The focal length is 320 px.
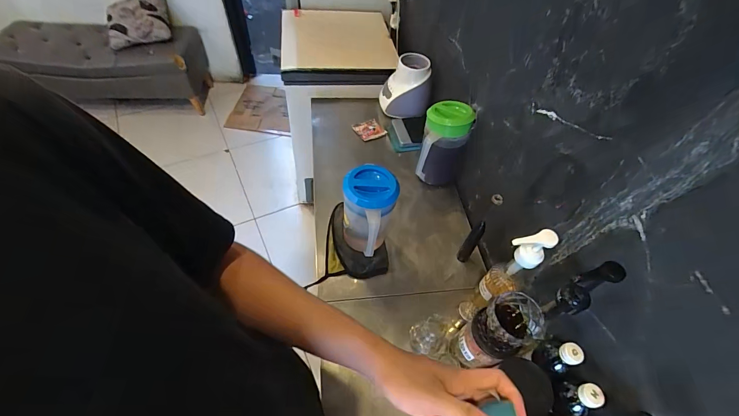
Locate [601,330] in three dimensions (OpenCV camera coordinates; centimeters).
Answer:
(37.6, 19.8, 52.2)

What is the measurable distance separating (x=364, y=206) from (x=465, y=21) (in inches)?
33.19

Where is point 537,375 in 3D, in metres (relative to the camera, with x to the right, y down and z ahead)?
(0.292, 0.291, 0.560)

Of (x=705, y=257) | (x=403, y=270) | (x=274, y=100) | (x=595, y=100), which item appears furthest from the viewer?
(x=274, y=100)

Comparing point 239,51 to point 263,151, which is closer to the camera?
point 263,151

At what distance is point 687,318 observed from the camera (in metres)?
0.396

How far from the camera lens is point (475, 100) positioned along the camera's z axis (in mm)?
918

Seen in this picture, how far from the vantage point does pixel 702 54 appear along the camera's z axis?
0.370m

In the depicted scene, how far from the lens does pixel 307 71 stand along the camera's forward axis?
1.231m

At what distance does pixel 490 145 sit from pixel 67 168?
0.784 m

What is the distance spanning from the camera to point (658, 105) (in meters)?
0.423

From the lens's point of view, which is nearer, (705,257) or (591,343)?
(705,257)

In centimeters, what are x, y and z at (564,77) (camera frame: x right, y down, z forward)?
(34.4, -23.0, 56.8)

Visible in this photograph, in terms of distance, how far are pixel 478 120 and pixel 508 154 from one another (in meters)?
0.189

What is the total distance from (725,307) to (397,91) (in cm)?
99.6

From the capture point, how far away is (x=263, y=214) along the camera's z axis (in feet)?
6.048

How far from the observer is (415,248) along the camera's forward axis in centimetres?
88.7

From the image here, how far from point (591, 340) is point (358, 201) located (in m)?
0.489

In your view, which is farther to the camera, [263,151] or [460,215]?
[263,151]

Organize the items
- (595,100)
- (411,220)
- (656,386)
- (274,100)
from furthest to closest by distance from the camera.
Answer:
(274,100) → (411,220) → (595,100) → (656,386)

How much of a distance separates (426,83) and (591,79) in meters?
0.622

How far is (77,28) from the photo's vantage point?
1806 mm

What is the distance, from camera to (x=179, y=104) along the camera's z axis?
6.518 feet
